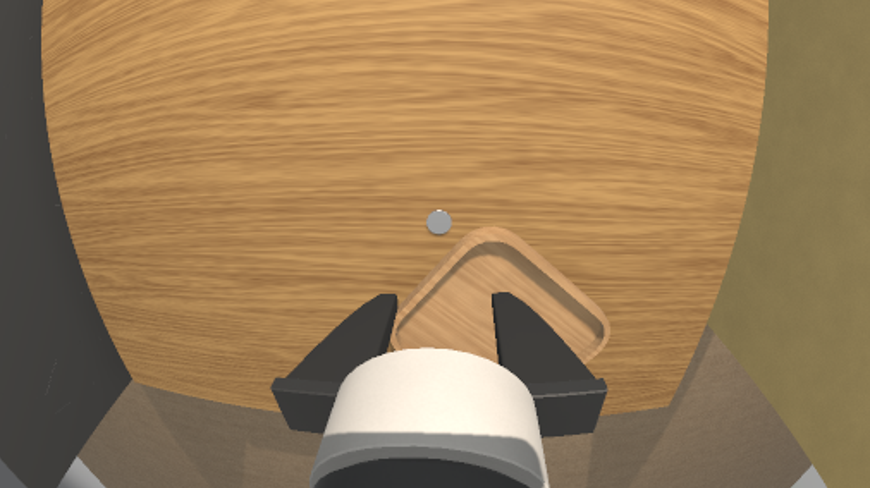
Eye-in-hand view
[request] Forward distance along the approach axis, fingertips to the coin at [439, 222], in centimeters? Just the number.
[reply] 14
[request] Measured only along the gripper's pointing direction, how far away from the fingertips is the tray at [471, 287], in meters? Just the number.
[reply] 0.14
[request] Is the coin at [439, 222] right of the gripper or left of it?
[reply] left
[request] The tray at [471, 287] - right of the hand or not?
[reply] Yep
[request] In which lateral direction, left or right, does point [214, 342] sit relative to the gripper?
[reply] left
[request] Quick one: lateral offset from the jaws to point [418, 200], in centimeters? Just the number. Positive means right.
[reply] -3
